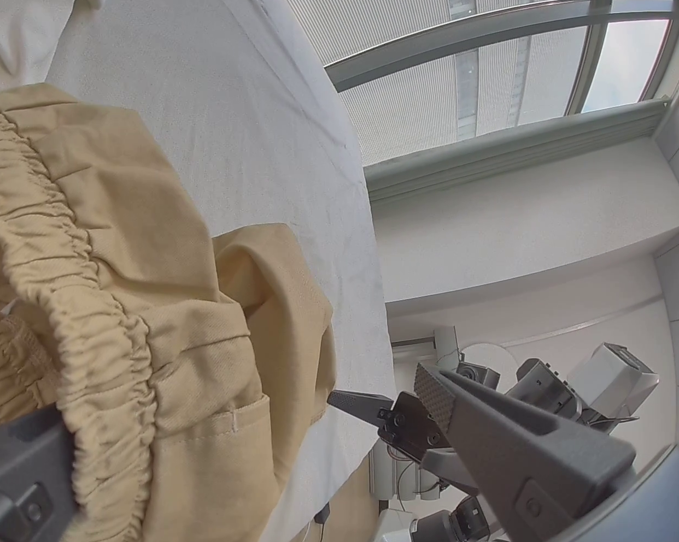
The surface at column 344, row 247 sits sixty-eight centimetres from the camera.
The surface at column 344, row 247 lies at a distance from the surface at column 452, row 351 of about one hundred ninety-seven centimetres.
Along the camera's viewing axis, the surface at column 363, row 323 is seventy-four centimetres out.
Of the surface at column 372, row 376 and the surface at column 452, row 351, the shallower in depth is the surface at column 372, row 376.
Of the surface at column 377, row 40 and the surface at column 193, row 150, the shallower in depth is the surface at column 193, row 150.
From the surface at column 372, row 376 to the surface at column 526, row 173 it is one hundred ninety-nine centimetres.
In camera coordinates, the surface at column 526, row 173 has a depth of one hundred eighty-nine centimetres.
